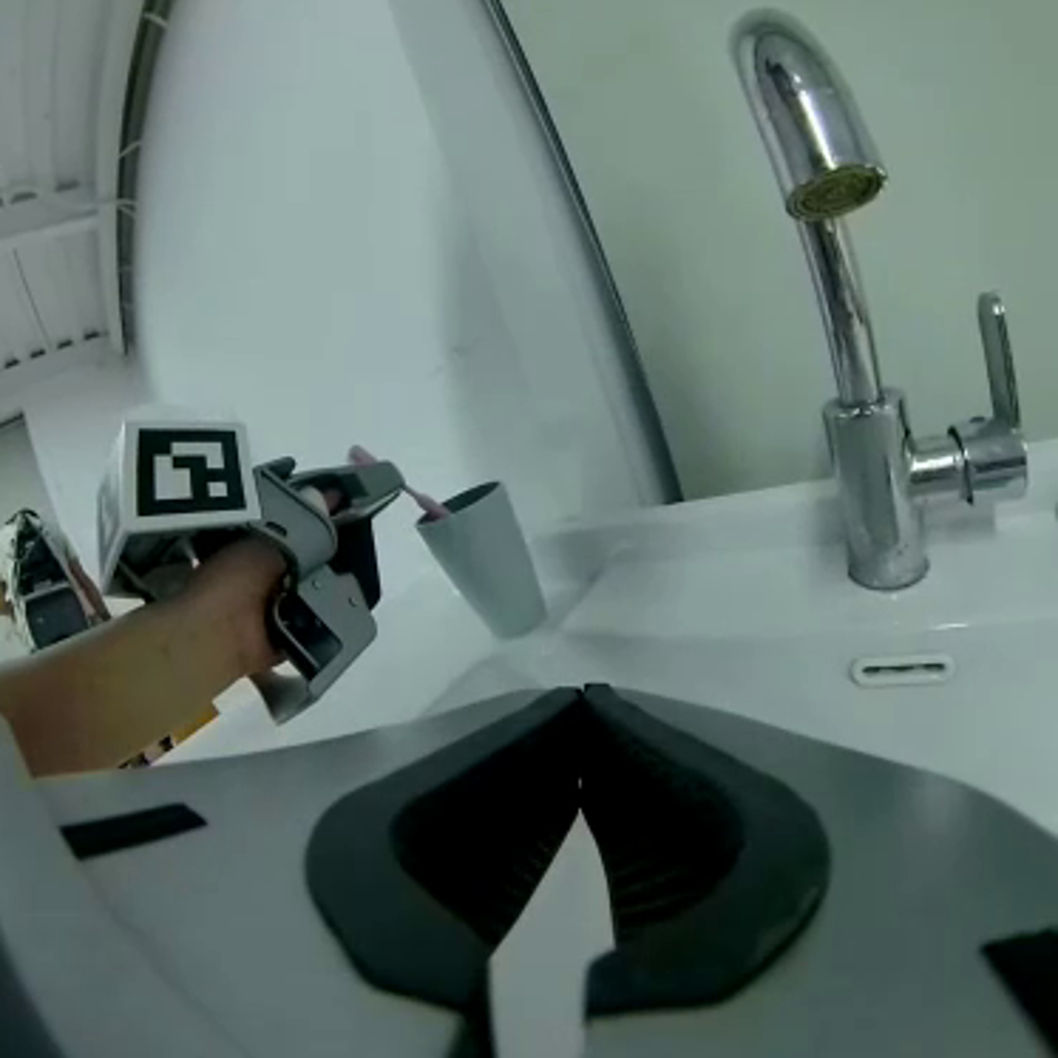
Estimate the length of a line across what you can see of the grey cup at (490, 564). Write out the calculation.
Physical size ≈ 6.3 cm
Opposite edges: (456, 581), (527, 546)
Apparent size = √((527 - 456)² + (581 - 546)²) = 79 px
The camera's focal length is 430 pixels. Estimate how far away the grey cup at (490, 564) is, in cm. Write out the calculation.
Distance = focal length × physical size / apparent size = 430 × 6.3 / 79 = 34.3 cm
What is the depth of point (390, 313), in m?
0.447
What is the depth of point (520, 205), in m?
0.398
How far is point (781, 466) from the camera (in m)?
0.430
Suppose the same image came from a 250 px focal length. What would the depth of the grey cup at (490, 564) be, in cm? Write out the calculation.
Distance = focal length × physical size / apparent size = 250 × 6.3 / 79 = 19.9 cm
